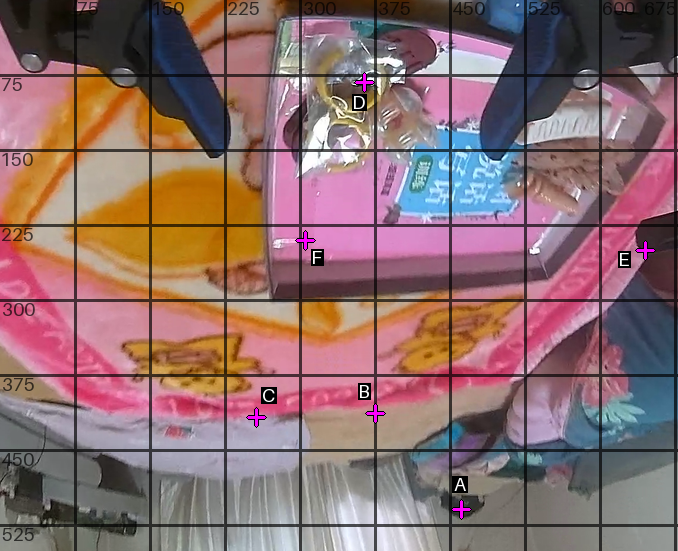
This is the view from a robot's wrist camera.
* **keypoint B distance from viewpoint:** 85.5 cm
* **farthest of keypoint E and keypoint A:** keypoint A
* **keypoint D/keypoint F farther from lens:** keypoint F
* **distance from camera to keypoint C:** 65.7 cm
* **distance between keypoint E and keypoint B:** 79.9 cm
